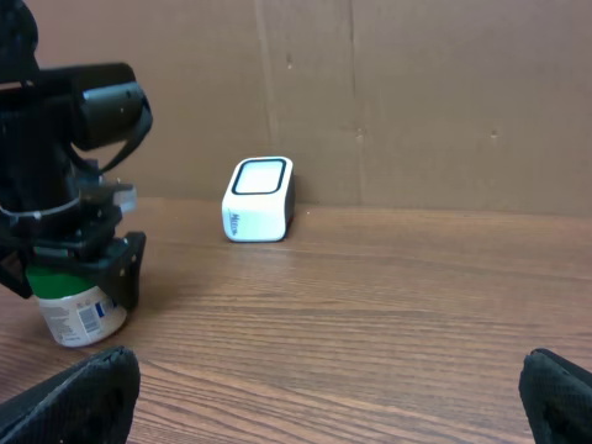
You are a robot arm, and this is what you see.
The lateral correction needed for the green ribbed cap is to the left.
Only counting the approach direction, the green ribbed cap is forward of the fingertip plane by 9.1 inches.
